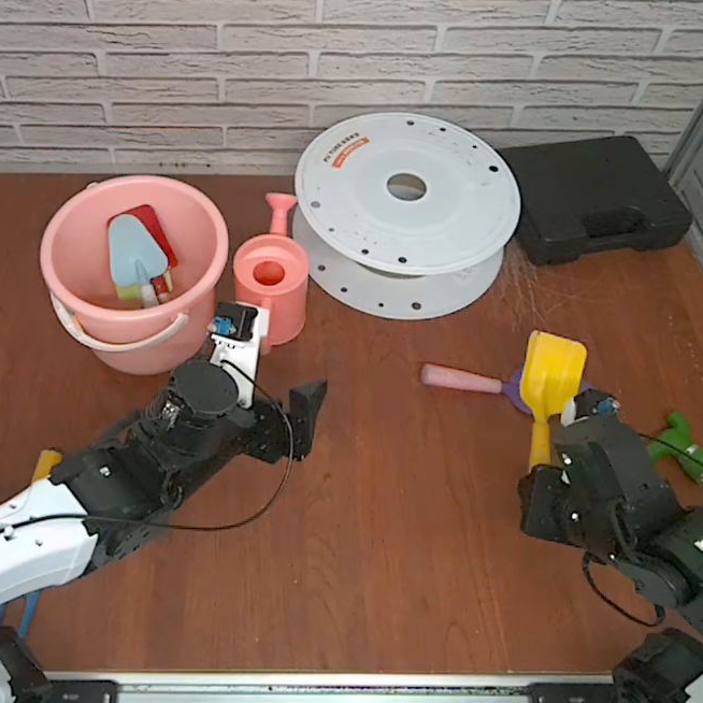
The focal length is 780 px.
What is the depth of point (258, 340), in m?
0.703
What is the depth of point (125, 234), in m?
0.996
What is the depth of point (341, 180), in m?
1.085
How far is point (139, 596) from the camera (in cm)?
83.4
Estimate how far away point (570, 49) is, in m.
1.093
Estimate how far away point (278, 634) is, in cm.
81.4
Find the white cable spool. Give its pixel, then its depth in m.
(398, 217), 1.042 m
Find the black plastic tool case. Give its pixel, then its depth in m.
(585, 195), 1.110 m
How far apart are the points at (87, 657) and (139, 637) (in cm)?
5.5
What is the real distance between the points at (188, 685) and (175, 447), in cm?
33.8
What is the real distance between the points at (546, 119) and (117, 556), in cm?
91.7
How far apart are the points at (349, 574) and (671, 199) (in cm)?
71.3
